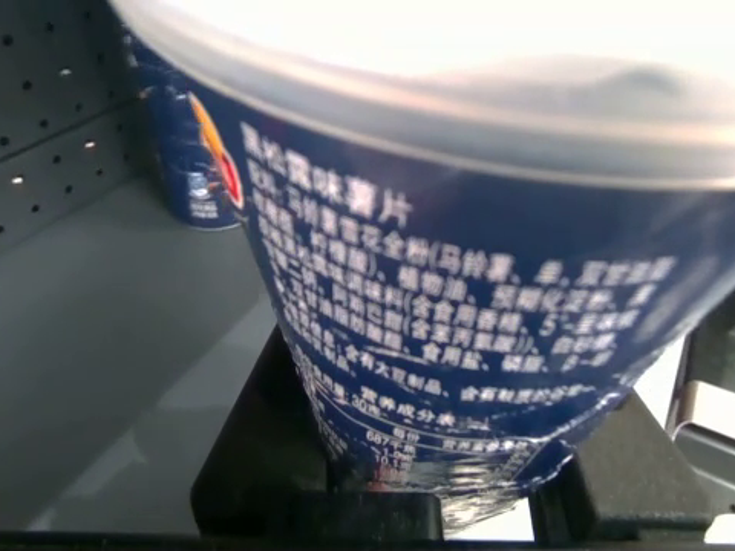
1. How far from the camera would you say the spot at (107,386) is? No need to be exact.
Around 0.26 meters
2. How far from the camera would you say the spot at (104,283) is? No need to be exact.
Around 0.31 meters
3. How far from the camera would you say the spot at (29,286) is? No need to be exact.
Around 0.30 meters
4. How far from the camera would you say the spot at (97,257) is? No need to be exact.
Around 0.33 meters
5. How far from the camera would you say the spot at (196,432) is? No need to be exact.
Around 0.25 meters
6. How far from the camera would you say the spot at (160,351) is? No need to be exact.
Around 0.28 meters
